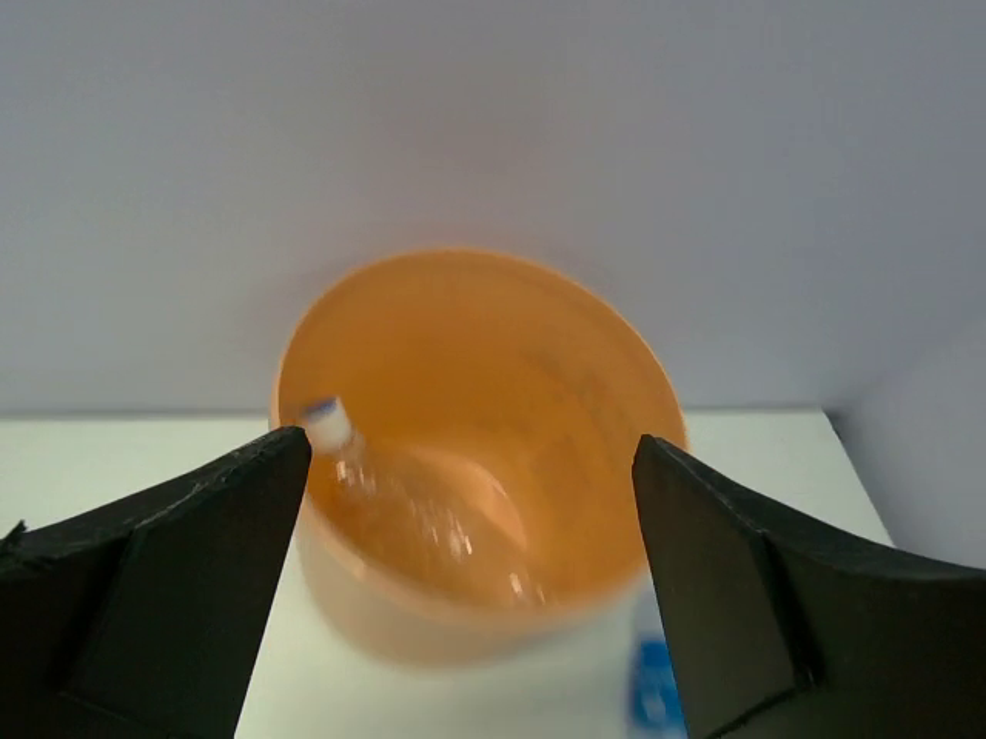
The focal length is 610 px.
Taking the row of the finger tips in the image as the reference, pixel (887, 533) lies below it.
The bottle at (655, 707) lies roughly 40.5cm from the fingertips.
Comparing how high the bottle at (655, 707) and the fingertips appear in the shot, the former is lower.
